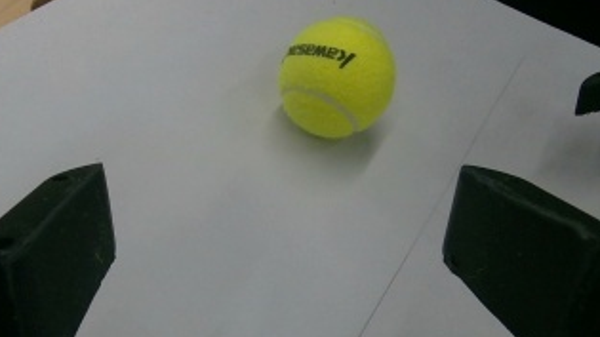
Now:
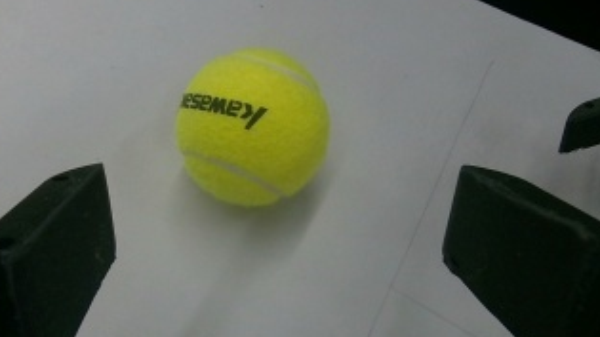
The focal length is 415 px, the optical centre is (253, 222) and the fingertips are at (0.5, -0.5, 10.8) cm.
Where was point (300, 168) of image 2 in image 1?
[374, 103]
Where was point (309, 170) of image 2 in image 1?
[379, 108]
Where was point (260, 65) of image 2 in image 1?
[351, 26]
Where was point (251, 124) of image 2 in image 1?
[343, 64]
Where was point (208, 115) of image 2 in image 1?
[312, 58]
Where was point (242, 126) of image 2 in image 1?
[337, 66]
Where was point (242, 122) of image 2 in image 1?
[337, 63]
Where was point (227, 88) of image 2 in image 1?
[327, 39]
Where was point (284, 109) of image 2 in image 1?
[367, 56]
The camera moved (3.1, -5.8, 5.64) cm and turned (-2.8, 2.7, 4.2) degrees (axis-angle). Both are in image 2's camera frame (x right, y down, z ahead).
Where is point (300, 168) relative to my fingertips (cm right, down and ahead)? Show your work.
In image 1: (374, 103)
Lens distortion: small
With the camera's turn undone = (374, 103) rotated by (2.8, -2.7, -4.2) degrees = (345, 74)
Disparity in y = 74 − 168 = -94 px
Pixels from centre = 74 − 222 = -148 px
Depth = (focal length × move down − pixels from centre × move ahead) / disparity = (415 × (-5.8) − (-148) × 5.64) / (-94) = (-2407 − (-834.72)) / (-94) = -1572.28 / (-94) = 16.7 cm
Right of the camera = (x − centre x) × depth / focal length = (300 − 253) × 16.7 / 415 = 1.9 cm
Down from the camera = (y − centre y) × depth / focal length = (168 − 222) × 16.7 / 415 = -2.2 cm
From the fingertips = (right, down, depth) − fingertips = (1.9, -2.2, 16.7) − (0.5, -0.5, 10.8) = (1.4, -1.7, 5.9) cm
Would the fingertips close on that exact spot? no
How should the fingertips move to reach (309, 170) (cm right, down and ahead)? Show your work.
In image 1: (379, 108)
Lens distortion: small
With the camera's turn undone = (379, 108) rotated by (2.8, -2.7, -4.2) degrees = (350, 79)
Disparity in y = 79 − 170 = -91 px
Pixels from centre = 79 − 222 = -143 px
Depth = (focal length × move down − pixels from centre × move ahead) / disparity = (415 × (-5.8) − (-143) × 5.64) / (-91) = (-2407 − (-806.52)) / (-91) = -1600.48 / (-91) = 17.6 cm
Right of the camera = (x − centre x) × depth / focal length = (309 − 253) × 17.6 / 415 = 2.4 cm
Down from the camera = (y − centre y) × depth / focal length = (170 − 222) × 17.6 / 415 = -2.2 cm
From the fingertips = (right, down, depth) − fingertips = (2.4, -2.2, 17.6) − (0.5, -0.5, 10.8) = (1.9, -1.7, 6.8) cm
Would the fingertips close on that exact spot? no
